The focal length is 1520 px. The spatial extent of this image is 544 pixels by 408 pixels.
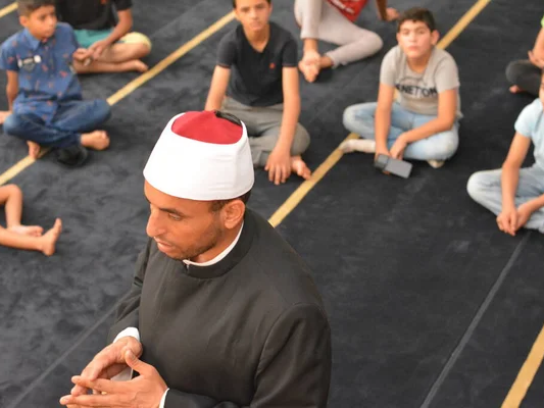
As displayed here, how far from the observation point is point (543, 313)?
7.01 meters

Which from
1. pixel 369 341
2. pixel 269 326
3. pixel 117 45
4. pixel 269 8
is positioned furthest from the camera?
pixel 117 45

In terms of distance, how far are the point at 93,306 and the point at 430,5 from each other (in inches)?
205

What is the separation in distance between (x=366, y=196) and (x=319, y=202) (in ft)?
0.91

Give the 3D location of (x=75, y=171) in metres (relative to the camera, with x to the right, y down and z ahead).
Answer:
(-1.11, -0.18, 8.56)

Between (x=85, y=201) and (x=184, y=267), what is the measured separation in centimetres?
417

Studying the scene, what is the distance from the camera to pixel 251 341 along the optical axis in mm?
3878

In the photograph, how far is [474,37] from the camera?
10.8 metres

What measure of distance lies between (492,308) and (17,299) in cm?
221

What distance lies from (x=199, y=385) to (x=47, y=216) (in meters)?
3.99

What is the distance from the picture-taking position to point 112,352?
4.10 m

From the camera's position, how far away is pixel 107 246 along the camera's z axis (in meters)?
7.66

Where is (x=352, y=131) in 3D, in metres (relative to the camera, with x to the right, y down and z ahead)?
(0.48, -0.43, 9.04)

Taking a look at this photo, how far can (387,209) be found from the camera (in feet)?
26.6

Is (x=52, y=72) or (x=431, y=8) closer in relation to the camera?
(x=52, y=72)

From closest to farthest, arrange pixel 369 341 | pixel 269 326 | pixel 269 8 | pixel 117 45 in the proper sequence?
pixel 269 326 < pixel 369 341 < pixel 269 8 < pixel 117 45

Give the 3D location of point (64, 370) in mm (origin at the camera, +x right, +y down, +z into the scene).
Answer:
(-883, 711, 6489)

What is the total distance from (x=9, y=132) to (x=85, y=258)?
1.38 metres

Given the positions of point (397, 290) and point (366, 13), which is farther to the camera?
point (366, 13)

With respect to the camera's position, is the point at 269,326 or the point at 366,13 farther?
the point at 366,13

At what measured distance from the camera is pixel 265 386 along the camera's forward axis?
3.90 m

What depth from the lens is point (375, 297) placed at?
7151 millimetres

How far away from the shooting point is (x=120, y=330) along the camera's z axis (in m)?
4.49
